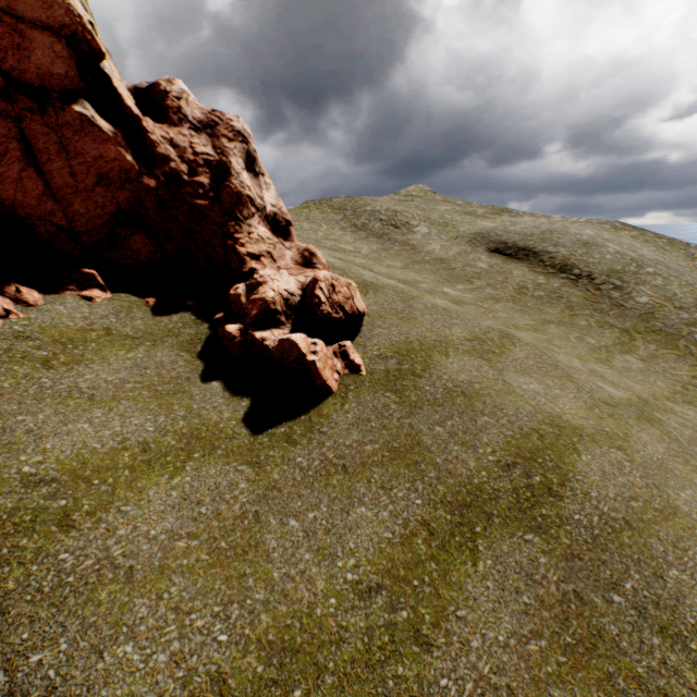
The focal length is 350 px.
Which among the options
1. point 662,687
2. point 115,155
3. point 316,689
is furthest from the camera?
point 115,155

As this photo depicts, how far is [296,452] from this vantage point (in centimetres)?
574

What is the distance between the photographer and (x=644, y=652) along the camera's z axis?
4109 millimetres

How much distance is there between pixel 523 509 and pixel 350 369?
3845 millimetres

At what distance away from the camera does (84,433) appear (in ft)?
17.1

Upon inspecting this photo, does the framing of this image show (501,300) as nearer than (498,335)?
No

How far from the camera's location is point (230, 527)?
4652 mm

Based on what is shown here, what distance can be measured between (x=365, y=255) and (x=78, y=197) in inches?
722

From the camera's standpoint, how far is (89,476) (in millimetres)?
4727

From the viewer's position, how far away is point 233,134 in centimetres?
994

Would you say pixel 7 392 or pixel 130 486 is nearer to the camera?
pixel 130 486

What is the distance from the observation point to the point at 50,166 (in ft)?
23.9

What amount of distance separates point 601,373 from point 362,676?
12334mm

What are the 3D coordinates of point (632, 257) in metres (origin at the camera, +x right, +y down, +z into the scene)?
(19.72, -6.32, 24.22)

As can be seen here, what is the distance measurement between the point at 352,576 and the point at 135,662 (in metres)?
2.39

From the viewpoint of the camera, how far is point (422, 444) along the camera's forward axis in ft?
19.9

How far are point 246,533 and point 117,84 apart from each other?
9691 millimetres

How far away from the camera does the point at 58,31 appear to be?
6.62m

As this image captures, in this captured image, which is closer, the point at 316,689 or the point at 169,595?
the point at 316,689

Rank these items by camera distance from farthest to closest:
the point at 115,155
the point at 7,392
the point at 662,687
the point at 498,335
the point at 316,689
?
the point at 498,335, the point at 115,155, the point at 7,392, the point at 662,687, the point at 316,689

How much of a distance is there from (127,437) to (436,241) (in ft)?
94.7

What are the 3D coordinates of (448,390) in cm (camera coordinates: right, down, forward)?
(205, 86, 716)

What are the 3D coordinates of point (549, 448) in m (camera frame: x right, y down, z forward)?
(3.60, 1.79, 6.25)
